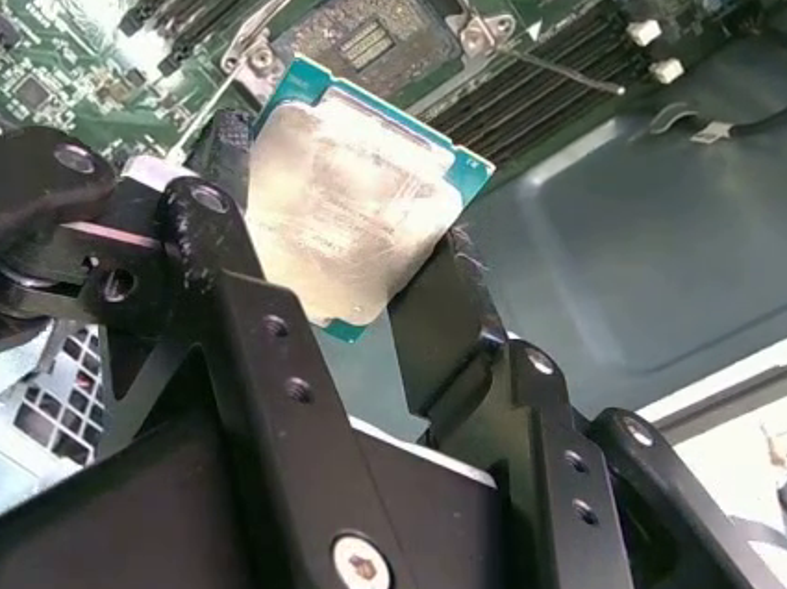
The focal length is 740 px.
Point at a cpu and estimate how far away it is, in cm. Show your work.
Location: (352, 202)
Endpoints: (251, 154), (425, 257)
Size in pixels = √((425 - 251)² + (257 - 154)²) = 202 px
Physical size ≈ 4.1 cm
Distance = focal length · physical size / size in pixels = 740 · 4.1 / 202 = 15.0 cm
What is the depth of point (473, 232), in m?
0.326
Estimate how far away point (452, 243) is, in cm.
14.6
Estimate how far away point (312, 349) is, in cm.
8.6
